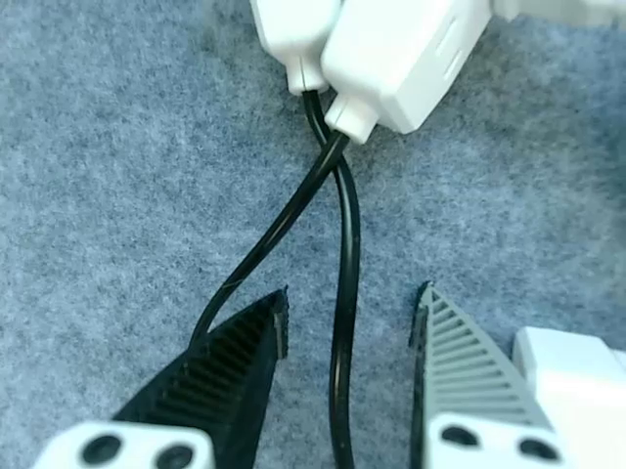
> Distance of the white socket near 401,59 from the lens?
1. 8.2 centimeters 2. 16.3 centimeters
1
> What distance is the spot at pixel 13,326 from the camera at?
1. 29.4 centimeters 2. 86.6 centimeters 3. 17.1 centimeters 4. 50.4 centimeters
3
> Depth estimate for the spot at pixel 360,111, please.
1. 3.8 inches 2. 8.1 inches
1
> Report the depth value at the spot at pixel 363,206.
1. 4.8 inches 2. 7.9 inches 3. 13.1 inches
1
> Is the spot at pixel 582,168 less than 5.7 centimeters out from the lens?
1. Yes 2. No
2
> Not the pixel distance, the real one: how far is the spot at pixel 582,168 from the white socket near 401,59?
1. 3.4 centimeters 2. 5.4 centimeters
2
